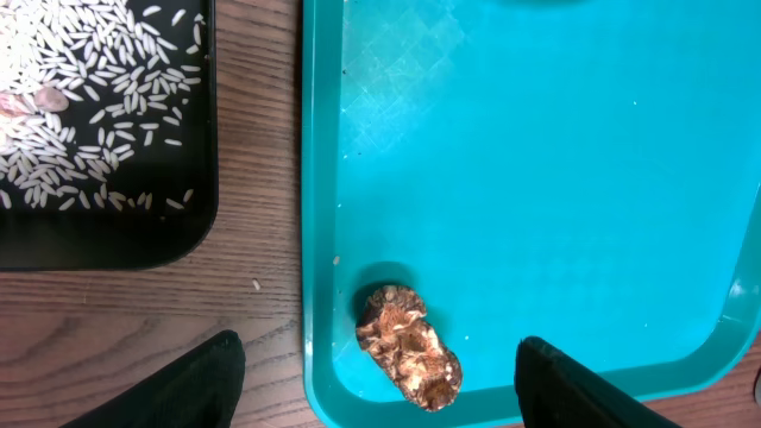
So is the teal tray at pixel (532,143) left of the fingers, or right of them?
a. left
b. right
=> b.
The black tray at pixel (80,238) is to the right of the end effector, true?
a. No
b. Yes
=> a.
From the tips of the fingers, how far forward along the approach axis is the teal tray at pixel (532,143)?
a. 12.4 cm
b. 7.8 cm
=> a.
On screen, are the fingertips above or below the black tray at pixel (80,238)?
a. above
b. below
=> b.
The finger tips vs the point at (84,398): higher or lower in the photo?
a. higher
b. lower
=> a.
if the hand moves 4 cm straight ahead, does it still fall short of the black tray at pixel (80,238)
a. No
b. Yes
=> b.
